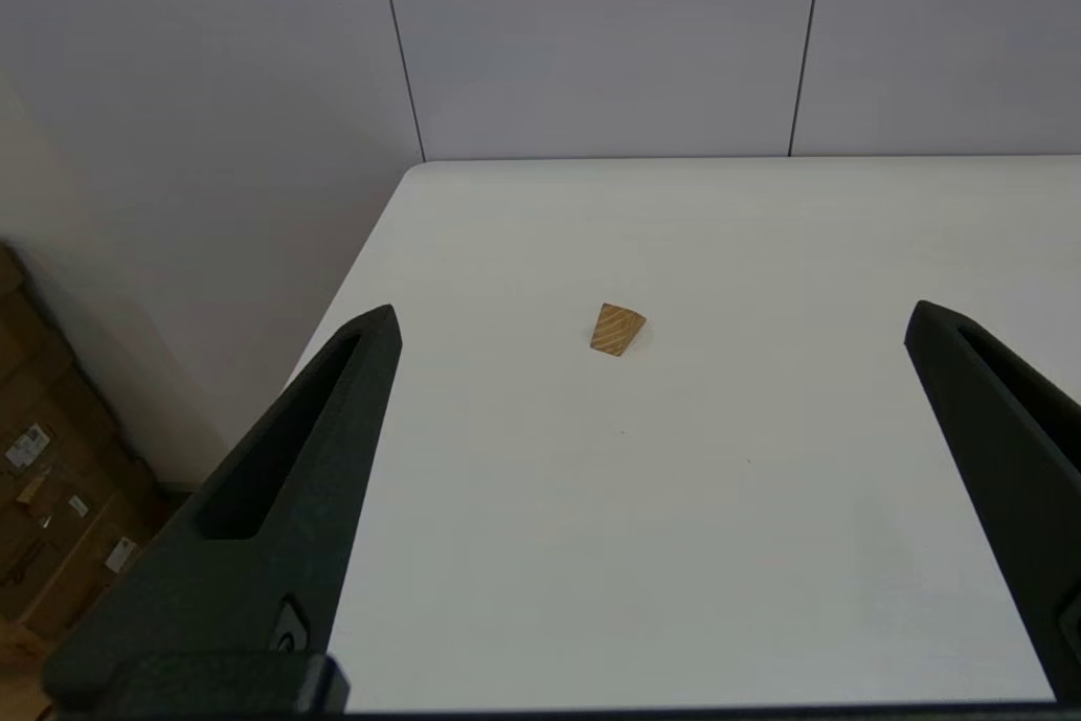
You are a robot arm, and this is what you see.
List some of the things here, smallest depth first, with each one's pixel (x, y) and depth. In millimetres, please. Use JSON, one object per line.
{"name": "small wooden block", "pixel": [616, 327], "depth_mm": 491}
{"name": "cardboard box", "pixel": [110, 547], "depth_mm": 1119}

